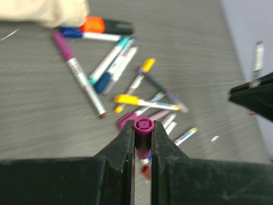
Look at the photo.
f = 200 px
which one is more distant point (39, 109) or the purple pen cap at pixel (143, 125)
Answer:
Point (39, 109).
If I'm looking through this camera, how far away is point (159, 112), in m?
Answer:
Around 0.375 m.
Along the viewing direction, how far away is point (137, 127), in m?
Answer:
Around 0.124 m.
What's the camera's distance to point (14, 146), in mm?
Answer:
Around 234 mm.
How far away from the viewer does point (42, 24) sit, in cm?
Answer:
Around 28.4 cm.
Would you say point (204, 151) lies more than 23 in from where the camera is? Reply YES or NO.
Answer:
NO.
